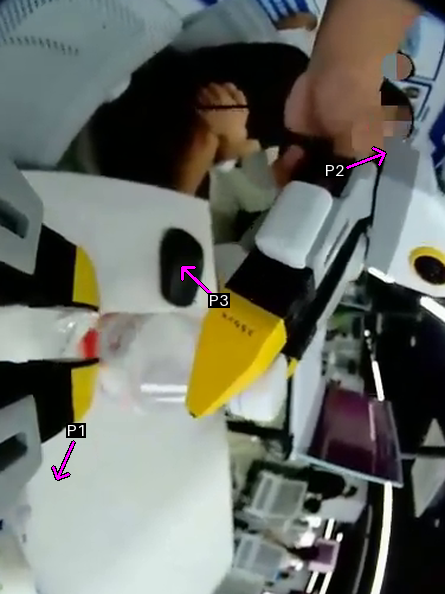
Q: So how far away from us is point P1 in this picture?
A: approximately 0.144m
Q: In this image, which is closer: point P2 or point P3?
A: point P2
